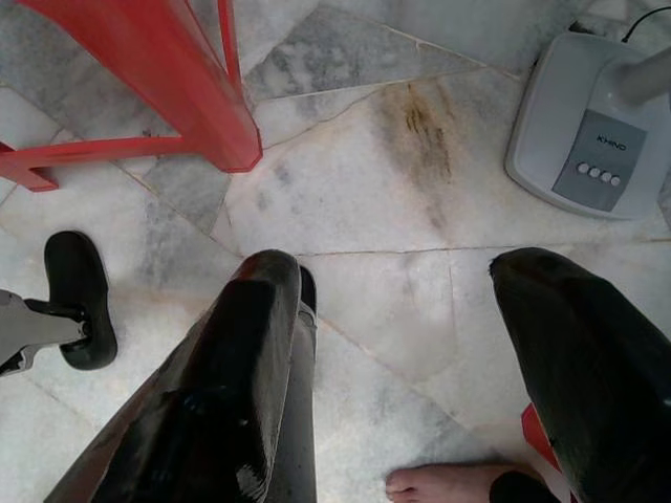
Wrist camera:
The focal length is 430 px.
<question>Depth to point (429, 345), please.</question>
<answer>approx. 64 cm</answer>
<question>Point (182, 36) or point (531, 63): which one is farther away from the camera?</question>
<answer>point (531, 63)</answer>
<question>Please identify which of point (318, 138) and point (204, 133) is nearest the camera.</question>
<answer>point (204, 133)</answer>
